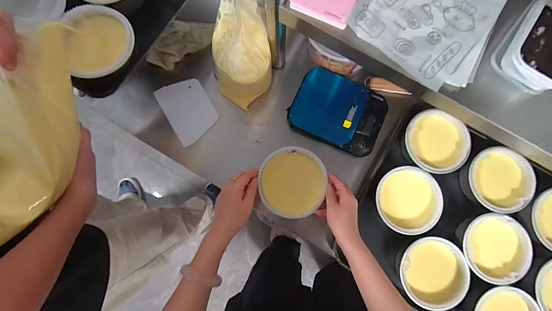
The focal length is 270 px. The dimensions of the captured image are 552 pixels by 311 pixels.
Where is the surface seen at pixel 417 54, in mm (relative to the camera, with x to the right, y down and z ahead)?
(215, -154, 400)

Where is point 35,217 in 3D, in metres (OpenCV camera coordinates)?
(-0.309, 0.080, 0.350)

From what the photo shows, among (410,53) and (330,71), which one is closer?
(410,53)

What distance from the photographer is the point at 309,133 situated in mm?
596

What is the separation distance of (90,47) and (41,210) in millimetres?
299

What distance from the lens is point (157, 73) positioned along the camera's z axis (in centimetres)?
68.0

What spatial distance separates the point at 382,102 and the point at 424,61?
209 millimetres

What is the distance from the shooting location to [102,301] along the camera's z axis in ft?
1.68

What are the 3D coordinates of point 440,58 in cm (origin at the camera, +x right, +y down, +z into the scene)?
(24.9, -14.5, 39.7)

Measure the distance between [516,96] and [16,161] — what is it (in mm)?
707

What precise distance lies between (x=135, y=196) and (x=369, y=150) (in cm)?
113.2

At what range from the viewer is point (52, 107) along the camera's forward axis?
0.37m

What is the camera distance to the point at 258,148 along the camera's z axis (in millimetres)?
732

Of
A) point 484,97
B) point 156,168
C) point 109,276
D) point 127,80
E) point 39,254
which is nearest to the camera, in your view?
point 39,254

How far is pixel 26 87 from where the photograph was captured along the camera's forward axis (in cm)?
32.8

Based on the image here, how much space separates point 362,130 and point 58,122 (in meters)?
0.54

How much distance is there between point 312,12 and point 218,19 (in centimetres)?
19.9

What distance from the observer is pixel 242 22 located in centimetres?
43.8

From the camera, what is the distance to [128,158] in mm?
1405

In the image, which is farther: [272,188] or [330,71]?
[330,71]

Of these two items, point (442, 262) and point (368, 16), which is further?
point (442, 262)

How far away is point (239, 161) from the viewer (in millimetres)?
734

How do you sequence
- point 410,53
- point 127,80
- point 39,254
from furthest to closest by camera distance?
1. point 127,80
2. point 410,53
3. point 39,254
